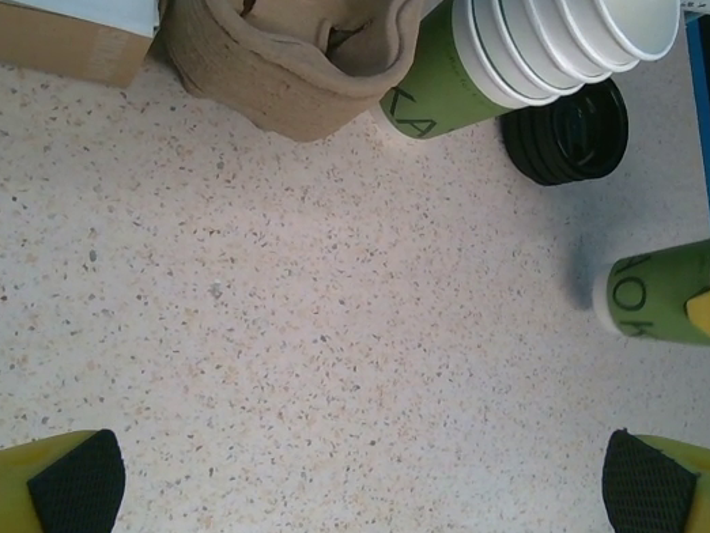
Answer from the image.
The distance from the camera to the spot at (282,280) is 31.2 centimeters.
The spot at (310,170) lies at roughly 33.4 centimeters from the camera.
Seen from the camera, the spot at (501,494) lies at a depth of 39.0 centimeters.
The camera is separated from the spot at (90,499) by 8.4 centimeters.
